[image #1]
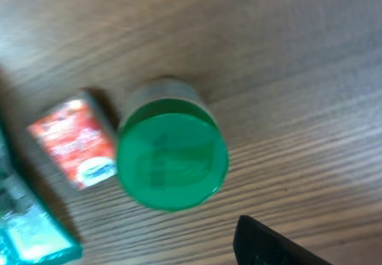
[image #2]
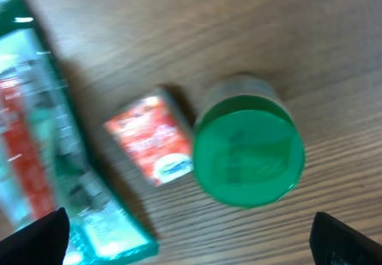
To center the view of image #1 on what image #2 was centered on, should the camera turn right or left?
left

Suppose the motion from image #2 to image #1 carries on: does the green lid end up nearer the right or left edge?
left

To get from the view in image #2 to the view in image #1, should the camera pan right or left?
right

